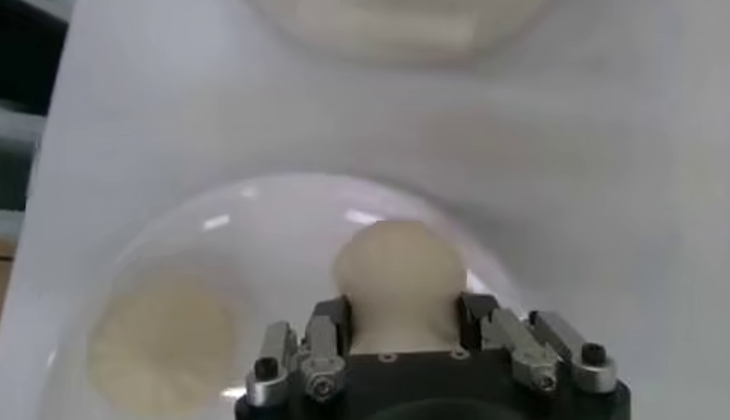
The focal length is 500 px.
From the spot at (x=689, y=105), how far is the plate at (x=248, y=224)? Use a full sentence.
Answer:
The Euclidean distance from the spot at (x=689, y=105) to the plate at (x=248, y=224) measures 33.6 centimetres.
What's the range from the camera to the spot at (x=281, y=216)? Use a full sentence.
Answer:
From the lens, the spot at (x=281, y=216) is about 32.3 centimetres away.
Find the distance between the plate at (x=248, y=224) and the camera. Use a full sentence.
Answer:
The z-distance from the camera to the plate at (x=248, y=224) is 32.2 centimetres.
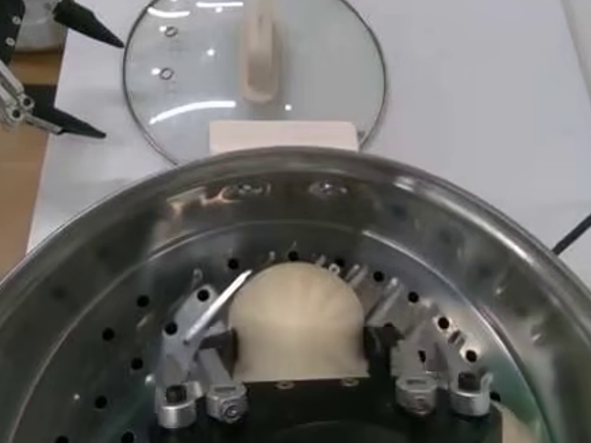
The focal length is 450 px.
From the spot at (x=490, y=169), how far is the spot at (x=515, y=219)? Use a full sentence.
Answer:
The Euclidean distance from the spot at (x=490, y=169) to the spot at (x=515, y=219) measures 5.6 centimetres.
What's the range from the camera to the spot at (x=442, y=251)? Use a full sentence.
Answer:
From the lens, the spot at (x=442, y=251) is about 22.3 centimetres away.
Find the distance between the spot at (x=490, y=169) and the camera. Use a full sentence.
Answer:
The z-distance from the camera to the spot at (x=490, y=169) is 45.4 centimetres.
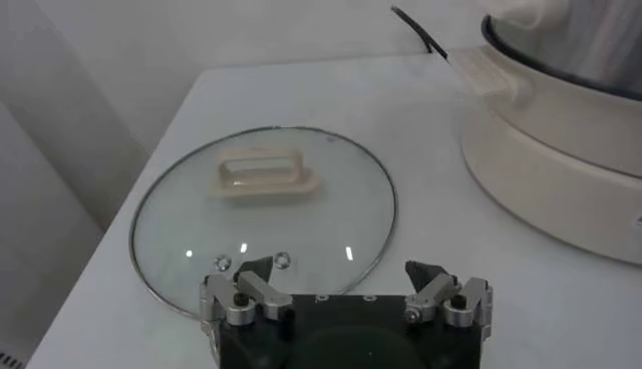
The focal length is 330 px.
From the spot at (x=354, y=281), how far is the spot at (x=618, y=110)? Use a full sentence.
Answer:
The Euclidean distance from the spot at (x=354, y=281) to the spot at (x=618, y=110) measures 21.9 centimetres.
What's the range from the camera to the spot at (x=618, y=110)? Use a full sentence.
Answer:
From the lens, the spot at (x=618, y=110) is about 21.2 centimetres away.
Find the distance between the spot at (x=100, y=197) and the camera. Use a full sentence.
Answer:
The z-distance from the camera to the spot at (x=100, y=197) is 80.9 centimetres.
